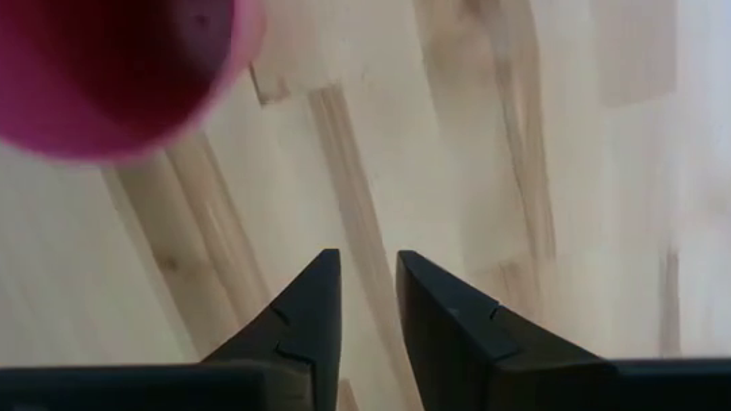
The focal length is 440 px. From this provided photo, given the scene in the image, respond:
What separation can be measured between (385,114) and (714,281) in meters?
0.240

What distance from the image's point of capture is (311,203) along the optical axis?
24.8 centimetres

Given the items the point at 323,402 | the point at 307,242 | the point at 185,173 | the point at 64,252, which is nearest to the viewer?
the point at 323,402

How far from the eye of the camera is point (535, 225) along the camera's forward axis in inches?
10.56

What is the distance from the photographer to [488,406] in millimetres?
65

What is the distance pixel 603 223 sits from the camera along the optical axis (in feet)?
0.894

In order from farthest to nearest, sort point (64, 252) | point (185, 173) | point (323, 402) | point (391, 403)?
point (391, 403) > point (185, 173) > point (64, 252) > point (323, 402)

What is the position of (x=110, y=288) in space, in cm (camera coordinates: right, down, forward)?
(-12.2, 4.0, 20.3)

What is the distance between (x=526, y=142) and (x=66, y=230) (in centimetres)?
23.7

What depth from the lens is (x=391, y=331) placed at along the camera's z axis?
0.283 m

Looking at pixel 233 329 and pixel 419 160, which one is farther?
pixel 233 329

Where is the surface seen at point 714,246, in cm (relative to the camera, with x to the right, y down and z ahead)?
(21.6, 2.5, 28.6)

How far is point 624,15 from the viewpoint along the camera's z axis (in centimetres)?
23.2

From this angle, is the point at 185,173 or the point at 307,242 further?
the point at 307,242

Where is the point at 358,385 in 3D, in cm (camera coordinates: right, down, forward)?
(-0.5, 11.9, 29.4)

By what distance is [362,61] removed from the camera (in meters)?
0.225

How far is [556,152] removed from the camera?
0.254 meters

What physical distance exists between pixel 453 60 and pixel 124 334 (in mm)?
217

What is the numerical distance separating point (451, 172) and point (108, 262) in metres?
0.182

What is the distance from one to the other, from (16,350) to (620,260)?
342mm

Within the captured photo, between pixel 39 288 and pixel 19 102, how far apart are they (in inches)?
5.11

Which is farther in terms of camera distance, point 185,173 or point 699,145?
point 699,145

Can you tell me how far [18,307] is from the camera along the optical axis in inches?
7.94
